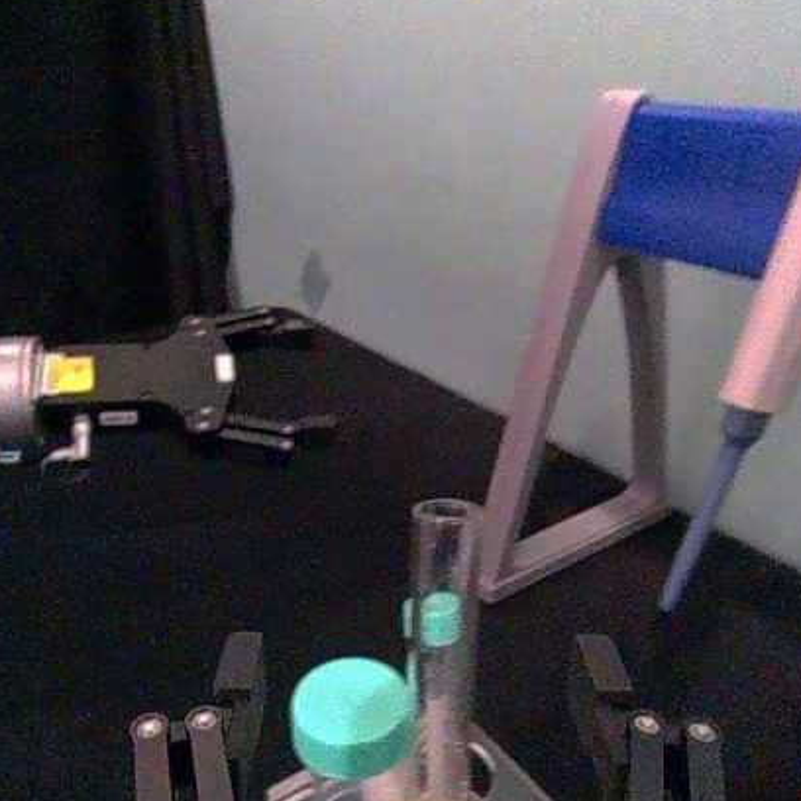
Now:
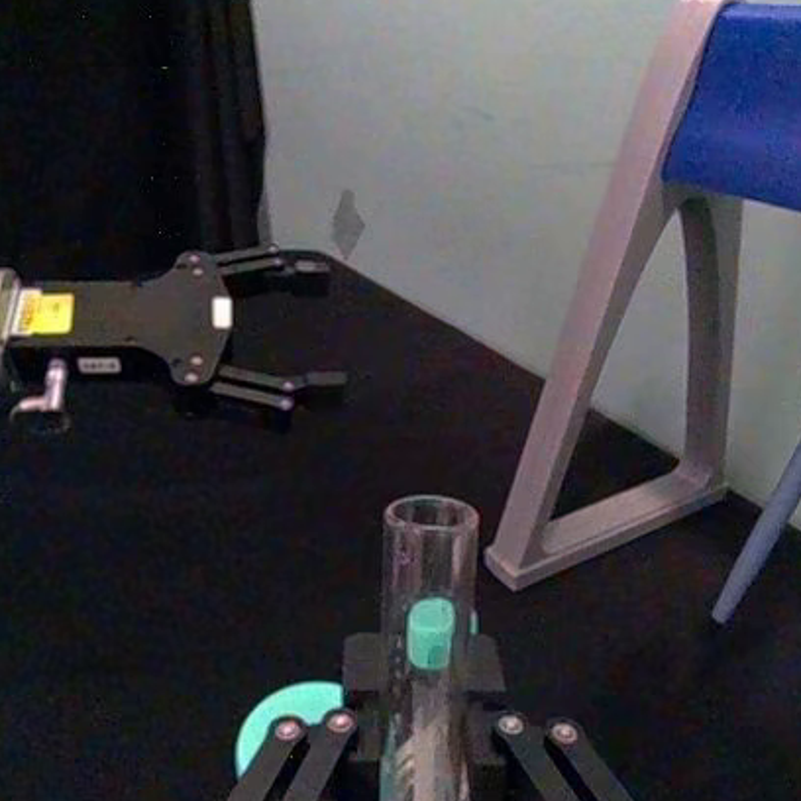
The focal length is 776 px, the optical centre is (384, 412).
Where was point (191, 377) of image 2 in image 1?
[203, 425]
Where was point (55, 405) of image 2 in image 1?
[84, 454]
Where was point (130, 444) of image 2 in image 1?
[130, 492]
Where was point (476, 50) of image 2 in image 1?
[429, 126]
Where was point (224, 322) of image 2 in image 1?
[227, 376]
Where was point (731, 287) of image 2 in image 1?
[661, 330]
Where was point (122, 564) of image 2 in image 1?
[136, 599]
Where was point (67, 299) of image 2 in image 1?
[88, 361]
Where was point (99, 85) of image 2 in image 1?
[74, 160]
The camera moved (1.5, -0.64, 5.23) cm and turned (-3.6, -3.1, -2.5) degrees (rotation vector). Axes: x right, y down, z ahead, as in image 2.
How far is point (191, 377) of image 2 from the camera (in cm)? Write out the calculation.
Match in image 1: (203, 425)
Lens distortion: small
Without the rotation = (203, 425) rotated by (3.6, 3.1, 2.5) degrees = (247, 369)
Shift in x = 247 − 191 = 56 px
Pixels from centre = 247 − 384 = -137 px
Depth = (focal length × move right − pixels from centre × move ahead) ÷ shift = (776 × 1.5 − (-137) × 5.23) ÷ 56 = (1164 − (-716.51)) ÷ 56 = 1880.51 ÷ 56 = 33.6 cm
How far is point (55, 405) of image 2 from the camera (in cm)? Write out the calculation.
Match in image 1: (84, 454)
Lens distortion: small
Without the rotation = (84, 454) rotated by (3.6, 3.1, 2.5) degrees = (131, 393)
Shift in x = 131 − 55 = 76 px
Pixels from centre = 131 − 384 = -253 px
Depth = (focal length × move right − pixels from centre × move ahead) ÷ shift = (776 × 1.5 − (-253) × 5.23) ÷ 76 = (1164 − (-1323.19)) ÷ 76 = 2487.19 ÷ 76 = 32.7 cm
